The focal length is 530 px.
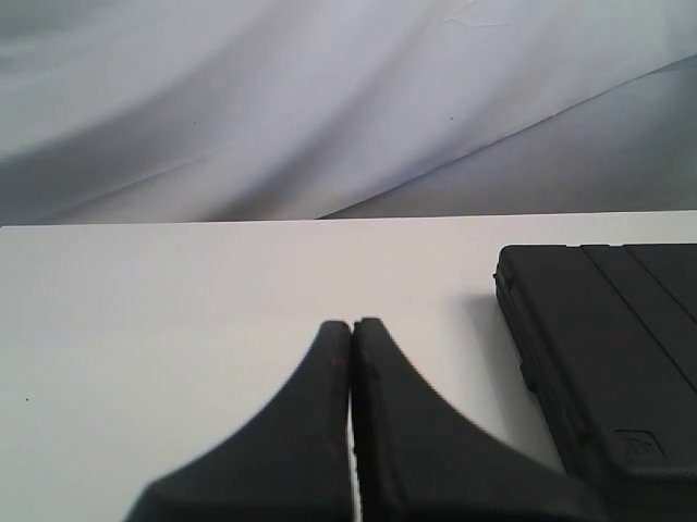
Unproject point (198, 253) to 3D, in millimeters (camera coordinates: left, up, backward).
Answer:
(175, -20, -634)

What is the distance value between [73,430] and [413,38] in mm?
741

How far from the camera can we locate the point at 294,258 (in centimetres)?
61.3

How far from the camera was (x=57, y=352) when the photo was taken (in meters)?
0.472

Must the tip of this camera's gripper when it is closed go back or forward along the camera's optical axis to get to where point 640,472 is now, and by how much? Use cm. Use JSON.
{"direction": "forward", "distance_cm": 15.5}

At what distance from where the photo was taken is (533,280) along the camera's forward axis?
0.451 m

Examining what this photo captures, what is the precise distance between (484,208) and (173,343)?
0.685m

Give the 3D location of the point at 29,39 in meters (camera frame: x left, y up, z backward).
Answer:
(0.523, 0.326, -0.894)

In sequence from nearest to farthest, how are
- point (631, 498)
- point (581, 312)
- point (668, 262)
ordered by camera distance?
1. point (631, 498)
2. point (581, 312)
3. point (668, 262)

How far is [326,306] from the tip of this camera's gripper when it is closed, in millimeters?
403

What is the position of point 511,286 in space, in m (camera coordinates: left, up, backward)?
(-0.141, -0.043, -0.460)

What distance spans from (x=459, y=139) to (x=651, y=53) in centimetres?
33.7

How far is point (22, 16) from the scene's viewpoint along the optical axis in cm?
88.7

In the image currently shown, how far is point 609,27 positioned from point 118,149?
2.776 ft

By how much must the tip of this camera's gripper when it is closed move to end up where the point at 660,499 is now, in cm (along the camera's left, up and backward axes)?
(-16.0, -10.4, -15.9)

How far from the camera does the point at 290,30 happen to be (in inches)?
34.39

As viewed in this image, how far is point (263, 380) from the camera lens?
1.409ft

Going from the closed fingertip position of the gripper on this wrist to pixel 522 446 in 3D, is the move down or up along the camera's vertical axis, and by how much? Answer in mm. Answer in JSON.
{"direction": "down", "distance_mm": 109}

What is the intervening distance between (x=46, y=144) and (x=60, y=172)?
52 millimetres

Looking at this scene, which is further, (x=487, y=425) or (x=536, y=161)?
(x=536, y=161)

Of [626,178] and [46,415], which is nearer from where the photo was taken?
[46,415]

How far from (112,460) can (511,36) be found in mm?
823

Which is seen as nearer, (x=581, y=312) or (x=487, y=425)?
(x=487, y=425)

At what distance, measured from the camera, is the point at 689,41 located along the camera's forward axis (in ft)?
2.906

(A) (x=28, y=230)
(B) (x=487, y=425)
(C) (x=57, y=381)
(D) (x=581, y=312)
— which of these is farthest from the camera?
(A) (x=28, y=230)

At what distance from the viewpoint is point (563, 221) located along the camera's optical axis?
67.9cm

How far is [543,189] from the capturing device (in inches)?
39.01
